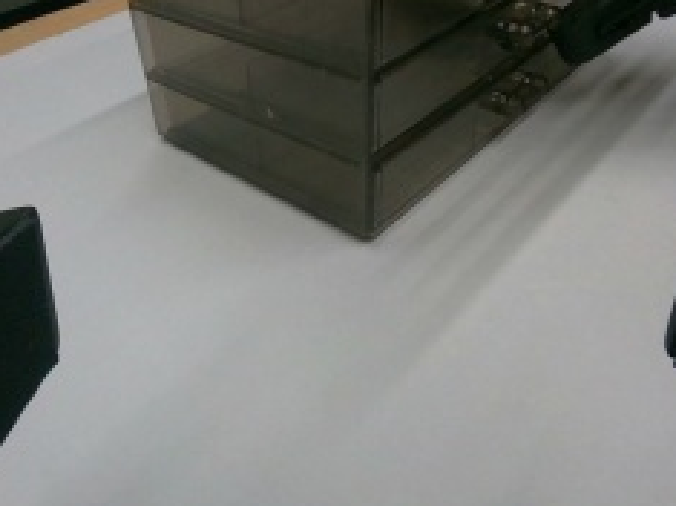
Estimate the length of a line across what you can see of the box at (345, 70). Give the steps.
Physical span ≈ 21.7 cm
Edges: (145, 70), (565, 70)
Span in the image = 565 - 145 = 420 px
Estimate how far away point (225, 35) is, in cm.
24.0
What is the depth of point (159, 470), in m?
0.180
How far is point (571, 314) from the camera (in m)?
0.219
